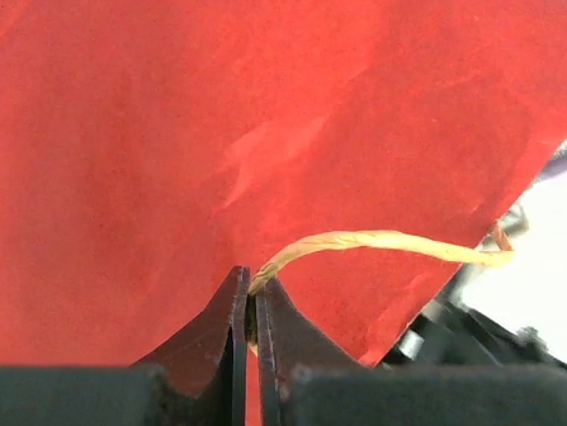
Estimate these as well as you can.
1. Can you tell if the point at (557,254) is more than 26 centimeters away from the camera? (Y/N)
Y
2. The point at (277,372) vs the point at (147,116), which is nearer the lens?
the point at (277,372)
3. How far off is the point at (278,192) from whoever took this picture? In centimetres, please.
approx. 18.9 centimeters
